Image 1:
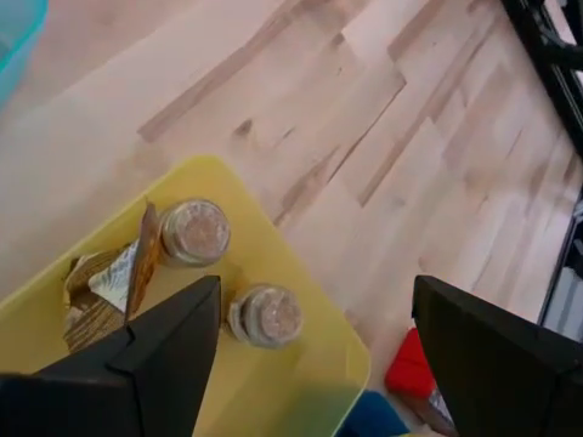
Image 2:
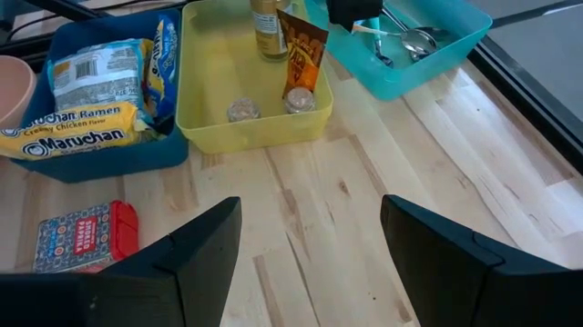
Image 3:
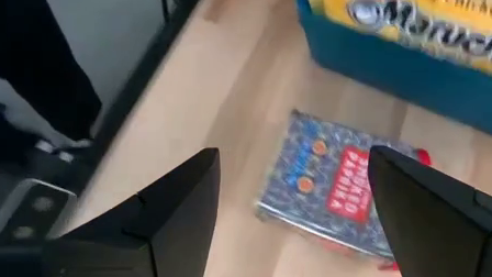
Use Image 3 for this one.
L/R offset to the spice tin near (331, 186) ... right 0.023 m
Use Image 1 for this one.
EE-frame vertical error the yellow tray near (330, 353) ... down 0.129 m
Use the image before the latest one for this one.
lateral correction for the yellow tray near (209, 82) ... left 0.137 m
